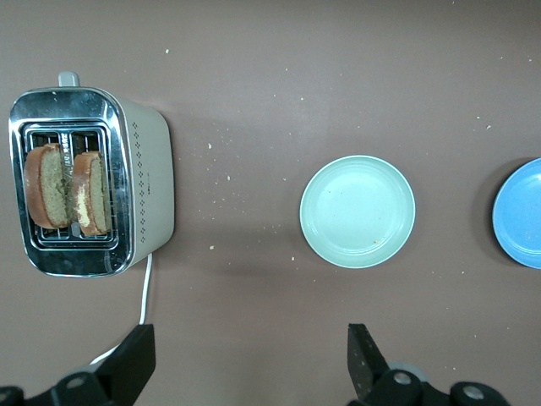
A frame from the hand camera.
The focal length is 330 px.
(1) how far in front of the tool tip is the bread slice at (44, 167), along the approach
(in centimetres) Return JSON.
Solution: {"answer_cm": 22.6}
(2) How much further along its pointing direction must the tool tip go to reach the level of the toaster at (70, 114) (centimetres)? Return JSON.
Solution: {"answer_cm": 25.3}
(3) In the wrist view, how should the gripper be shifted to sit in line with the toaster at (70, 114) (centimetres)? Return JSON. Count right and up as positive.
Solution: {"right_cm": -24.2, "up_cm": 15.5}
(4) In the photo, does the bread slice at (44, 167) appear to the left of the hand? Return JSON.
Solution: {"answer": true}
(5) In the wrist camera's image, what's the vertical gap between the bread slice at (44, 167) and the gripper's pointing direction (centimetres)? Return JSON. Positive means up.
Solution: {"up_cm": 8.9}
